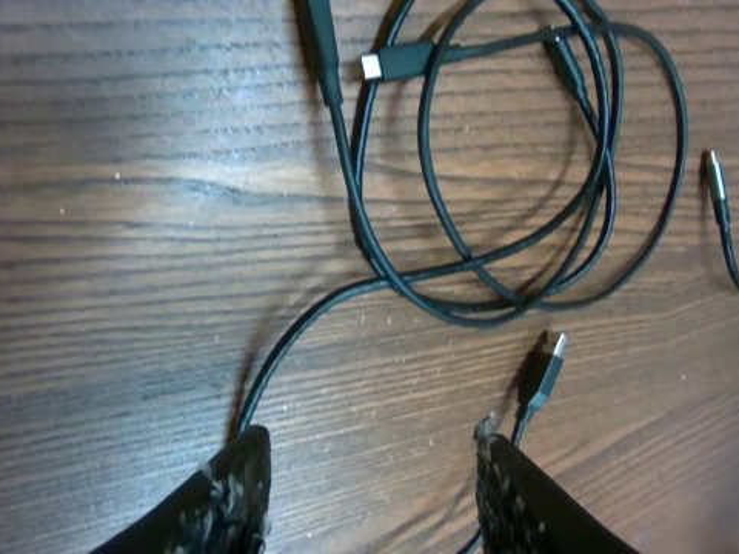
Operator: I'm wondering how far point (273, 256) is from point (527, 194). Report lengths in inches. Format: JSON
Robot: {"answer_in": 4.8}
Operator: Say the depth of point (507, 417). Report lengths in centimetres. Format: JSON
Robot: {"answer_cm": 25.9}
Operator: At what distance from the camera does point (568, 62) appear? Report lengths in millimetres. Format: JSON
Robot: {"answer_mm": 222}
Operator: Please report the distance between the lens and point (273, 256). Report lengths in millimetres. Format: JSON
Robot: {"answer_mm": 188}
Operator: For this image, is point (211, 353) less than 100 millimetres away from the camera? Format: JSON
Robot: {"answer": false}
